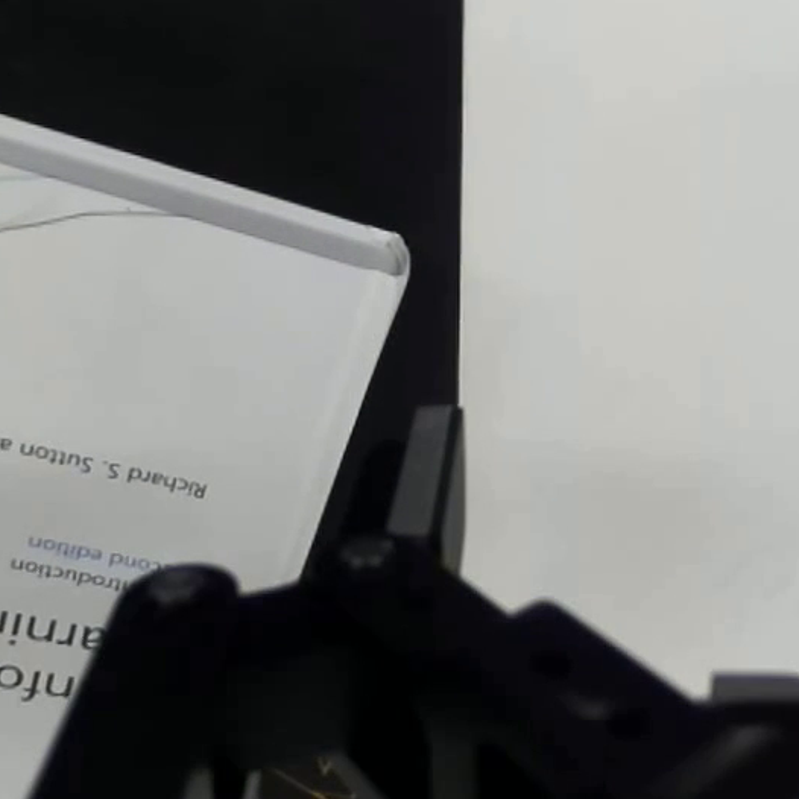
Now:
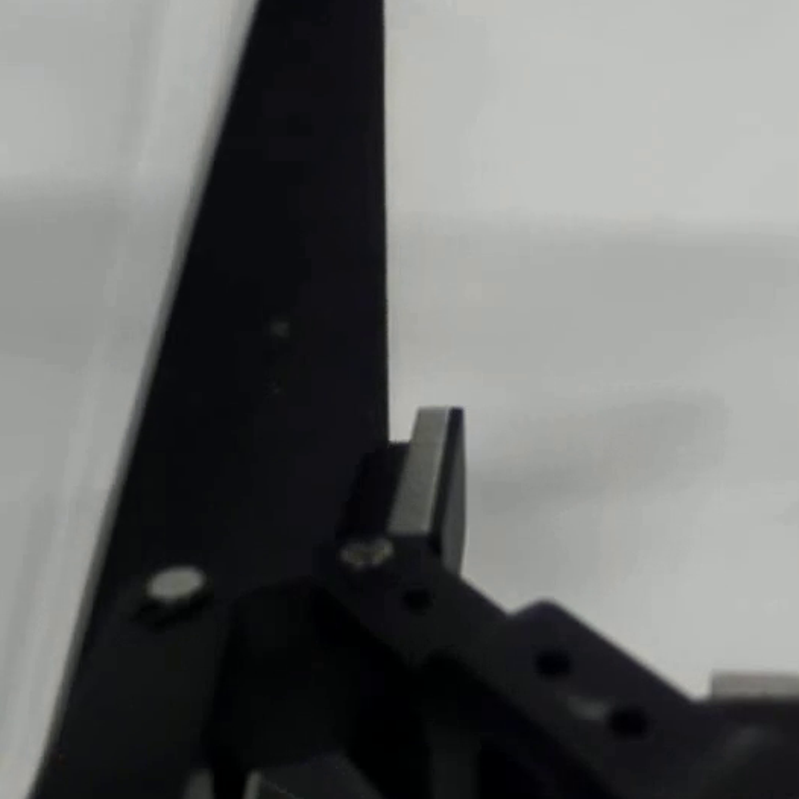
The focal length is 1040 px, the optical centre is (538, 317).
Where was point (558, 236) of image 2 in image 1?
[557, 402]
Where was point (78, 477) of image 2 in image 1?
[295, 535]
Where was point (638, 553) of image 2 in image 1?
[618, 610]
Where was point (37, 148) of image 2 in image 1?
[297, 365]
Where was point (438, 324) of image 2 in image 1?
[487, 455]
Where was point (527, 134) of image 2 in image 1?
[538, 345]
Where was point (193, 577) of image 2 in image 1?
on the gripper
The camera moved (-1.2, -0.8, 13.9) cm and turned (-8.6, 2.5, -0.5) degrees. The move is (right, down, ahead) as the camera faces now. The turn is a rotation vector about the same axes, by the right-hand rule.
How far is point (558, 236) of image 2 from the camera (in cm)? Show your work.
In image 1: (557, 402)
Lens distortion: small
With the camera's turn undone = (557, 402) rotated by (8.6, -2.5, 0.5) degrees = (511, 246)
Parallax in x = 511 − 558 = -47 px
Pixels from centre = 511 − 538 = -27 px
Depth = (focal length × move right − pixels from centre × move ahead) ÷ parallax = (1040 × (-1.2) − (-27) × 13.9) ÷ (-47) = (-1248 − (-375.3)) ÷ (-47) = -872.7 ÷ (-47) = 18.6 cm
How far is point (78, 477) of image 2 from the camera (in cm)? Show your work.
In image 1: (295, 535)
Lens distortion: small
With the camera's turn undone = (295, 535) rotated by (8.6, -2.5, 0.5) degrees = (251, 375)
Parallax in x = 251 − 78 = 173 px
Pixels from centre = 251 − 538 = -287 px
Depth = (focal length × move right − pixels from centre × move ahead) ÷ parallax = (1040 × (-1.2) − (-287) × 13.9) ÷ 173 = (-1248 − (-3989.3)) ÷ 173 = 2741.3 ÷ 173 = 15.8 cm
